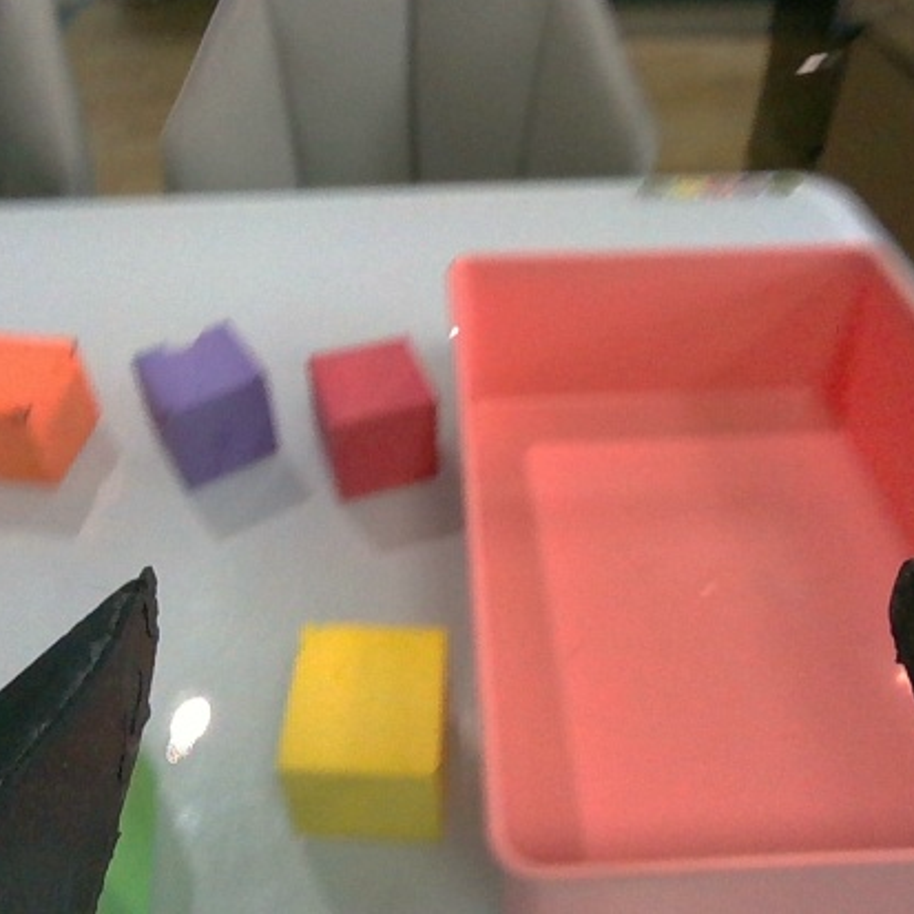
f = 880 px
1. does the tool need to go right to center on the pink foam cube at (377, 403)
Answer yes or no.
No.
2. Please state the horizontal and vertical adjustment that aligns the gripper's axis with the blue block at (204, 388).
Go 124 millimeters left and 169 millimeters down.
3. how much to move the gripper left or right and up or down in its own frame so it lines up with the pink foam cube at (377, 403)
Go 29 millimeters left and 170 millimeters down.
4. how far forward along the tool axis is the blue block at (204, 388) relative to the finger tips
The blue block at (204, 388) is 342 millimeters ahead.
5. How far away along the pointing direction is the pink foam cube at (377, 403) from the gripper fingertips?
328 millimeters more.
